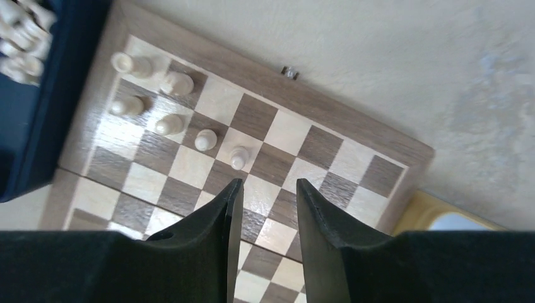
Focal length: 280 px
Right or left: which way to slide the gripper toward the dark blue tray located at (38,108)?
Left, no doubt.

How far does the hand need to go straight ahead to be even with the dark blue tray?
Approx. 60 millimeters.

